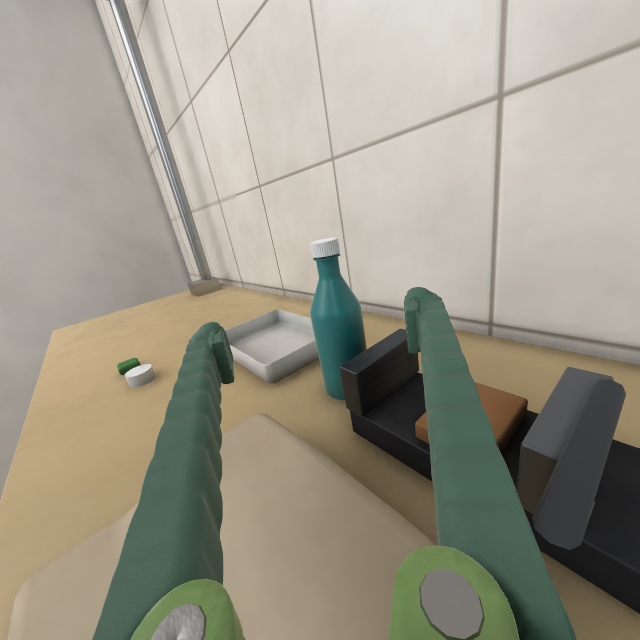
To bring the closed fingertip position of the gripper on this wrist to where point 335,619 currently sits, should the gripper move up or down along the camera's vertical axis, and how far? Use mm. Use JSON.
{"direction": "down", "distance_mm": 133}

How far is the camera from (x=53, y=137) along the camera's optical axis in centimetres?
121.3

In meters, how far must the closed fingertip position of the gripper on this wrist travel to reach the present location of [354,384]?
0.080

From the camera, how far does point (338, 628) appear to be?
0.427 feet

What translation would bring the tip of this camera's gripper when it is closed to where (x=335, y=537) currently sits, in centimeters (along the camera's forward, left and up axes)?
(-6.7, -1.2, -12.0)

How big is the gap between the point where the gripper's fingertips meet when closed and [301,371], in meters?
0.238

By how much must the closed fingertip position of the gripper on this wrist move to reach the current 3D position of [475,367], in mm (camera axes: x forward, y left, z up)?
(153, -213, -58)

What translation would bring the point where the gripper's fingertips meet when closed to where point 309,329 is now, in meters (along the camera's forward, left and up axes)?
(0.358, 0.019, -0.013)

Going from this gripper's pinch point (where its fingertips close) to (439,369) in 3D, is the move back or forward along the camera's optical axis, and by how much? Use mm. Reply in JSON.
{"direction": "back", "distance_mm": 115}

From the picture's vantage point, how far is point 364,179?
0.529 meters

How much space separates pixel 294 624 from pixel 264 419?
167 millimetres

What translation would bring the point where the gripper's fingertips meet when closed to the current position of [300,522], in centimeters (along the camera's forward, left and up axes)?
(-5.6, 0.9, -11.9)

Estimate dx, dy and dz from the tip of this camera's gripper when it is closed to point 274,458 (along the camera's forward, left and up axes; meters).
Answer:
(-0.003, 0.034, -0.105)

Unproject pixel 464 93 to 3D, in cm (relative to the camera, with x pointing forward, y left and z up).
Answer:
(36.8, -18.6, 29.2)

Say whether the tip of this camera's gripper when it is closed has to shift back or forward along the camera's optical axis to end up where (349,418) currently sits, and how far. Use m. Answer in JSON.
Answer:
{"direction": "forward", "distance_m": 0.104}

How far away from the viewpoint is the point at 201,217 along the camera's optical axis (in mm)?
1198

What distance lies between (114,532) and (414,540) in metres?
0.229

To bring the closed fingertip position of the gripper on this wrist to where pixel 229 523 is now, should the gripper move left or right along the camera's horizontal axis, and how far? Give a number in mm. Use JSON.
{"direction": "left", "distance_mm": 57}

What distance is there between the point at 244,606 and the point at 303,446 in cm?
10.2

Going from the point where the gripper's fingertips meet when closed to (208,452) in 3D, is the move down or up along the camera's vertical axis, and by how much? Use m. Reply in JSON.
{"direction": "down", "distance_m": 0.043}
